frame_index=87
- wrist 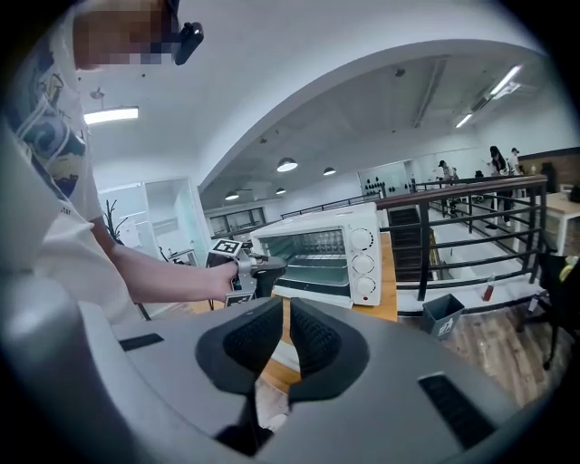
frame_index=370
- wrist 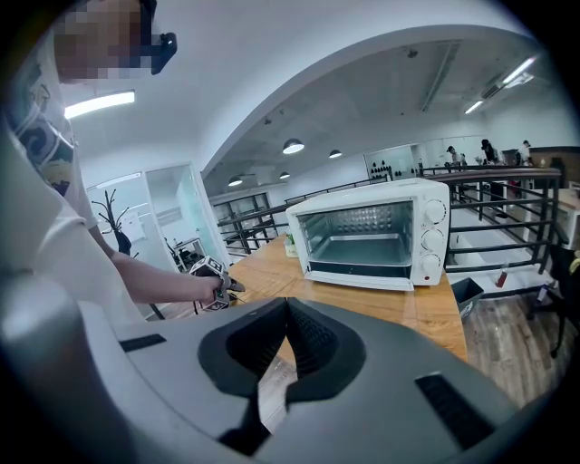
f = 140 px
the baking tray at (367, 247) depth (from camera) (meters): 0.434
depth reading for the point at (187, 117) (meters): 1.922
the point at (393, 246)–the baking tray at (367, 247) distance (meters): 0.088
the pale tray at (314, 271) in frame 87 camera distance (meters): 0.490
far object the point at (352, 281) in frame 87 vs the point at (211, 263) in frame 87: point at (352, 281) in frame 87
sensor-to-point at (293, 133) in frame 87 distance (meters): 3.273
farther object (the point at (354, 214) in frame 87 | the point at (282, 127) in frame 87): point at (282, 127) in frame 87
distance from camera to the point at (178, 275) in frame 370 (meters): 0.266
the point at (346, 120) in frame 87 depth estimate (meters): 2.932
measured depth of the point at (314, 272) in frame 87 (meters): 0.482
